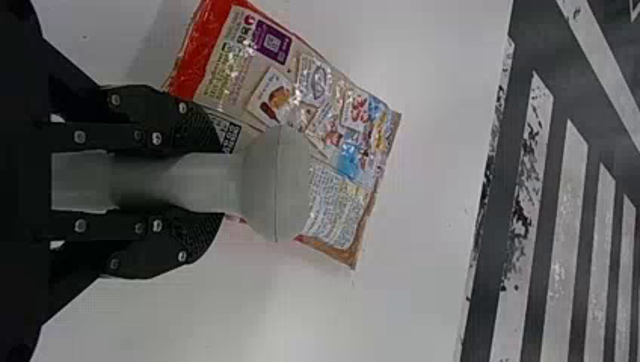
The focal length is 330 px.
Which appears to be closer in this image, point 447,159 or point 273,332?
point 273,332

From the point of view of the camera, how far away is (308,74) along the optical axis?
0.263 metres

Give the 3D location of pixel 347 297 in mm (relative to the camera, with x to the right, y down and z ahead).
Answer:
(24, 124, 343)

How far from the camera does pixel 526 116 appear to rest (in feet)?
7.657

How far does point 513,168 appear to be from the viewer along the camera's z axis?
86.30 inches

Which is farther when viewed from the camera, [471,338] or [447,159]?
[471,338]

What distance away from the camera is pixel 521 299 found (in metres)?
2.198

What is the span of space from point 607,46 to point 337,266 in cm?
482.8

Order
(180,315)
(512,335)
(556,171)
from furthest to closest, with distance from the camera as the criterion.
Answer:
(556,171), (512,335), (180,315)

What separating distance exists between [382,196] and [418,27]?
0.234 m

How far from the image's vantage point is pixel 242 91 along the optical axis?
0.757 ft

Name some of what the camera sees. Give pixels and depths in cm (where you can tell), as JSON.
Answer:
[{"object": "scanner", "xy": [278, 183]}, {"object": "printed bag", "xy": [301, 106], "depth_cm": 25.8}]

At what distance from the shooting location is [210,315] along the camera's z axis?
259 mm

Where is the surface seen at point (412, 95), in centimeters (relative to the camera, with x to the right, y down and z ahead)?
(11.2, -10.7, 41.8)

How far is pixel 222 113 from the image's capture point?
0.224m

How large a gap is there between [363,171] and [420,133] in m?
0.163

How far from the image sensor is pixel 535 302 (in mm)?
2323

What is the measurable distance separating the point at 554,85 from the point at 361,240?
10.198ft
